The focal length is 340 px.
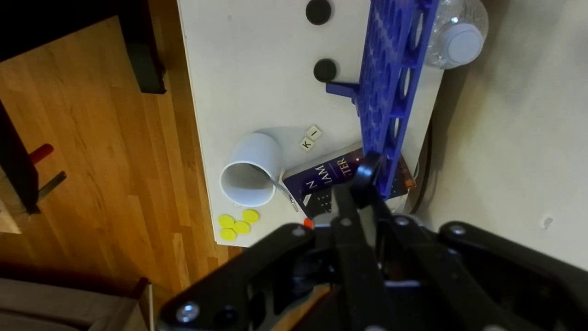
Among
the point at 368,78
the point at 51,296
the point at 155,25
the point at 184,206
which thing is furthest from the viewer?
the point at 51,296

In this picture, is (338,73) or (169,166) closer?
(338,73)

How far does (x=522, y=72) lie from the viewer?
1.163ft

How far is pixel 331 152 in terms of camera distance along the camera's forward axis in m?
0.541

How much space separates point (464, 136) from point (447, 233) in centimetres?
41.2

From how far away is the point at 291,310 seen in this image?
0.116m

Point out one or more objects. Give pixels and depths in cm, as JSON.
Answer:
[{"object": "black token", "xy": [366, 170], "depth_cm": 16.3}, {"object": "white table", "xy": [257, 69], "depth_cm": 47.5}]

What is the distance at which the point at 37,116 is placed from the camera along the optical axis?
1288 millimetres

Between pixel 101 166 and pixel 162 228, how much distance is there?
395mm

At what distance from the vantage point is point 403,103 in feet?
0.754

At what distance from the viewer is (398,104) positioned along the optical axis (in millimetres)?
235

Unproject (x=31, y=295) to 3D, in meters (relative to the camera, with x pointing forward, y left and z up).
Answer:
(1.663, 1.306, -0.631)

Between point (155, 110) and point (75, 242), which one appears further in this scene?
point (75, 242)

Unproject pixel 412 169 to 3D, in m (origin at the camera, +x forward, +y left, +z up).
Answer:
(0.538, -0.186, -0.002)

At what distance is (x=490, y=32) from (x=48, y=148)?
78.7 centimetres

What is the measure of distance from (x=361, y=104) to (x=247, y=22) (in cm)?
18.9

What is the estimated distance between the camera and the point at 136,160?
4.499 feet

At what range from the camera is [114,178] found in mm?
1441
